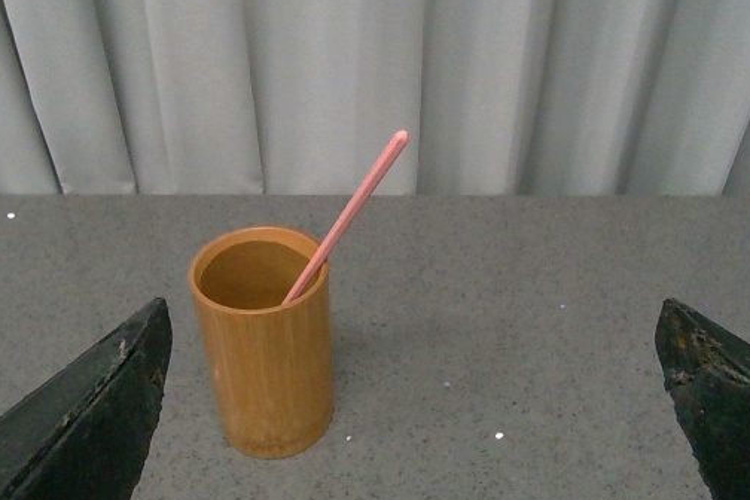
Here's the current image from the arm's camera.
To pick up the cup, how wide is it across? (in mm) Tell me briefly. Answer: 73 millimeters wide.
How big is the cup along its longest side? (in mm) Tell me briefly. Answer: 147 millimeters end to end.
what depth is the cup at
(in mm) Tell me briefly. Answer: I'd say 329 millimeters.
